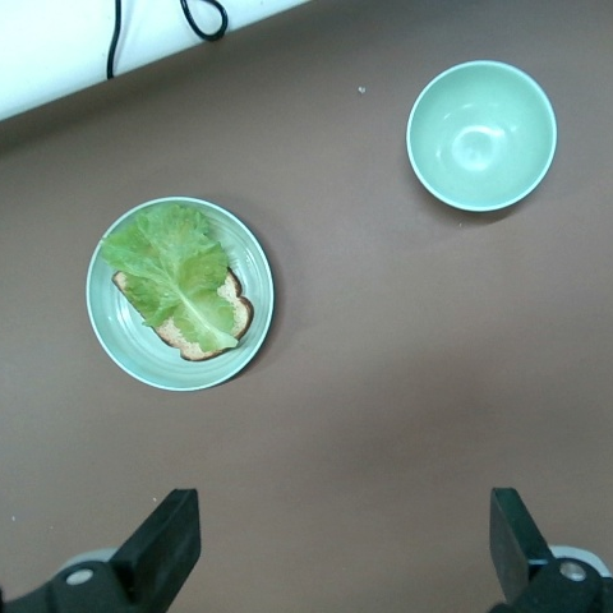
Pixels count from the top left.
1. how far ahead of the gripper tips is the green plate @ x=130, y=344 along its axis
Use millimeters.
Something like 361 mm.
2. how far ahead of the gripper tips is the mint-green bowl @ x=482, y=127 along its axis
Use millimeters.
Something like 337 mm.
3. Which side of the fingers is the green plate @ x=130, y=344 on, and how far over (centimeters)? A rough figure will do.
From here, 25 cm to the left.
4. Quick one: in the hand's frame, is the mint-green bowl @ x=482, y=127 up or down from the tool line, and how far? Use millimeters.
It's 214 mm up in the gripper's frame.
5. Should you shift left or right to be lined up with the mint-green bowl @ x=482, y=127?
I'd say right.
